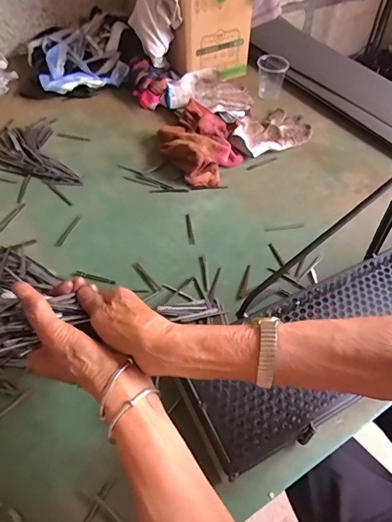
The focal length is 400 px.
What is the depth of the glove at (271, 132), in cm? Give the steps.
Opposite edges: (231, 144), (308, 123)
True span ~ 16.1 cm
Apparent span = sqrt((308 - 231)**2 + (144 - 123)**2) = 80 px
Distance from the camera = focal length * true span / apparent span = 400 * 16.1 / 80 = 80.5 cm
